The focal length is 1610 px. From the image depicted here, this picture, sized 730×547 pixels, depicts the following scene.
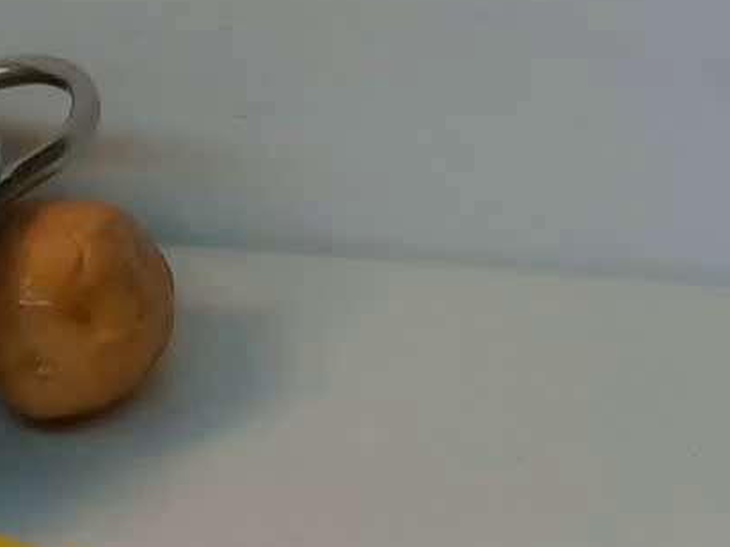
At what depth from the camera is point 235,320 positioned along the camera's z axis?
569mm

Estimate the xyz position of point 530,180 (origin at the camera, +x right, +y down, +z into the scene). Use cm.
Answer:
(6.2, -3.5, 60.3)

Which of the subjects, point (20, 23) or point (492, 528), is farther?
point (20, 23)

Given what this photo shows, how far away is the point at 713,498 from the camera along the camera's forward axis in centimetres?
46.3

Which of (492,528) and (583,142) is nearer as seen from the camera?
(492,528)

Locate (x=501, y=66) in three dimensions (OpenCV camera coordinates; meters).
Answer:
(0.049, -0.074, 0.584)

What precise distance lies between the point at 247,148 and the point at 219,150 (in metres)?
0.011

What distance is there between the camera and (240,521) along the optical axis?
0.453 meters

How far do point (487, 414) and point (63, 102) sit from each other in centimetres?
19.9

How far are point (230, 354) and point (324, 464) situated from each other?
0.078m

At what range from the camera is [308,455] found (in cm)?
48.7

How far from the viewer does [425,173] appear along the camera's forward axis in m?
0.610

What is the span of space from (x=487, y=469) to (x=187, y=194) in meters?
0.210

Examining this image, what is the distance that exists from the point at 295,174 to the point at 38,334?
6.70 inches

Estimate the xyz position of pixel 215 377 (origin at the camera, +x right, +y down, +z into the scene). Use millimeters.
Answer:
(-49, 34, 530)

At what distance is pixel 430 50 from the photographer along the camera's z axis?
58.6 cm

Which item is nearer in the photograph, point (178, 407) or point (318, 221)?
point (178, 407)

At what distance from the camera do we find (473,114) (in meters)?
0.594

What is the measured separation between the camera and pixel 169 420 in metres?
0.505

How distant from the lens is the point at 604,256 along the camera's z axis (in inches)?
24.11

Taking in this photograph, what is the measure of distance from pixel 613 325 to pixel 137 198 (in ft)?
0.648
